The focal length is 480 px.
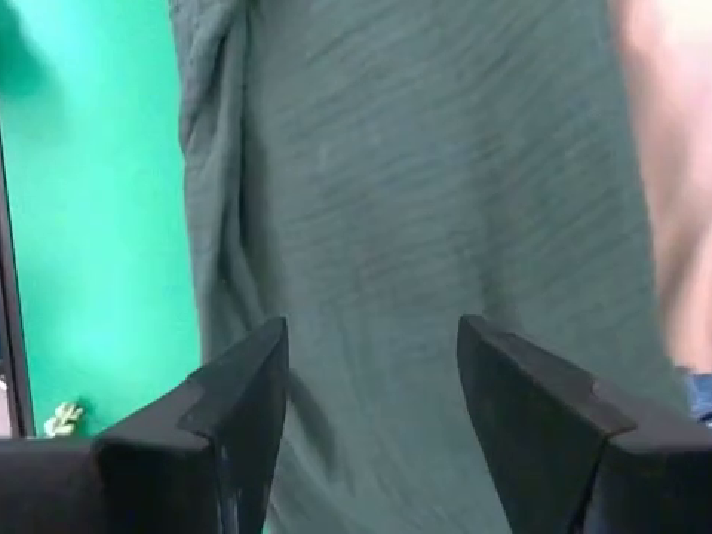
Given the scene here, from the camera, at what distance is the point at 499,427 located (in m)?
0.088

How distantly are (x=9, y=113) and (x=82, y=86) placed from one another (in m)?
0.061

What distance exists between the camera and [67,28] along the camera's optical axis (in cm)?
31.1

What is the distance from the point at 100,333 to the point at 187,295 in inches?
2.71

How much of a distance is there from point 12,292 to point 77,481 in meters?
0.358

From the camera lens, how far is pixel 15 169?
318 millimetres

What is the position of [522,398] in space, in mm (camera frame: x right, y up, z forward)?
(27, -21, 79)

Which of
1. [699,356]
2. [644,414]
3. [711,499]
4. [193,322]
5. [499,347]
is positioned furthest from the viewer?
[193,322]

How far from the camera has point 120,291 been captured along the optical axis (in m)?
0.302

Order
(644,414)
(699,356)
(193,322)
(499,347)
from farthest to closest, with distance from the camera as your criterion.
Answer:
(193,322), (699,356), (499,347), (644,414)

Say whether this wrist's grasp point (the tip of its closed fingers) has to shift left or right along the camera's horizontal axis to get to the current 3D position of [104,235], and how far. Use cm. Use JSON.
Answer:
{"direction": "left", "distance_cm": 16.8}

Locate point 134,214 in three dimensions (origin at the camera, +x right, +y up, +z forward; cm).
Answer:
(-14.3, 3.4, 30.1)

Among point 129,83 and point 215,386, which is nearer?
point 215,386

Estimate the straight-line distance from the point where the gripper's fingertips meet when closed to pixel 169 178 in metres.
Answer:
0.234

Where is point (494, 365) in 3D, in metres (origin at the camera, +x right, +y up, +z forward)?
(0.025, -0.018, 0.089)

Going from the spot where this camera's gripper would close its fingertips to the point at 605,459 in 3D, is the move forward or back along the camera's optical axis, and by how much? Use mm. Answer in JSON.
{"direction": "back", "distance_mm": 48}

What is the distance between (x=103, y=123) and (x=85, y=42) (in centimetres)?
5.8

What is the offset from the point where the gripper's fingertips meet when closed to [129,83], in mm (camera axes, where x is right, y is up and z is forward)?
(-150, 138, 193)

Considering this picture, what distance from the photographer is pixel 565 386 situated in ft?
0.248

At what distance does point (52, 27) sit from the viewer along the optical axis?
31.3 cm

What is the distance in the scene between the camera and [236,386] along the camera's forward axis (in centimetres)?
7.1

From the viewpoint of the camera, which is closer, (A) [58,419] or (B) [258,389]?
(B) [258,389]

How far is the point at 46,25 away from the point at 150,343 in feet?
0.751

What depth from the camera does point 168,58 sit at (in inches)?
11.69

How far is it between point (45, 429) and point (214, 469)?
0.327 metres

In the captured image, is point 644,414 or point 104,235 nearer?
point 644,414

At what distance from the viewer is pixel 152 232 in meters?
0.298
